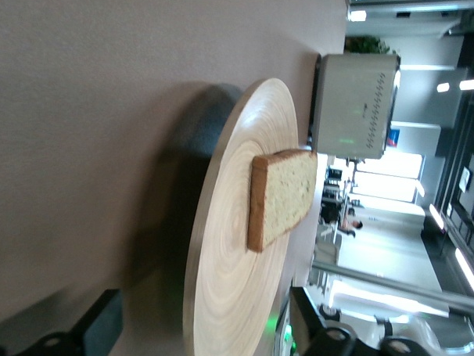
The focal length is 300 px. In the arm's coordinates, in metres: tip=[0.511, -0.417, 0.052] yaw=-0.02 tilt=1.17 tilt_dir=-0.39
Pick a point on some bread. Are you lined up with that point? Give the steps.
Bread: pixel (283, 175)
Spot straight below the gripper: (124, 268)
Error right in the image ≈ 0.201 m
Error up in the image ≈ -0.011 m, after correcting for the viewing angle (in raw pixels, the point is above the landing spot)
Image right, in the arm's axes = (cos(yaw), sin(yaw)) = (cos(-0.02), sin(-0.02)) = (1.000, -0.020)
Image up, in the arm's axes = (-sin(yaw), cos(yaw)) = (0.020, 1.000)
Move = error right * image right + error up * image up = 0.201 * (1.000, -0.020) + (-0.011) * (0.020, 1.000) = (0.201, -0.015) m
New position = tip + move = (0.511, -0.417) + (0.201, -0.015) = (0.712, -0.432) m
Length of the move = sqrt(0.201^2 + (-0.015)^2) = 0.202 m
Lined up (within 0.02 m)? 0.202 >= 0.02, so no
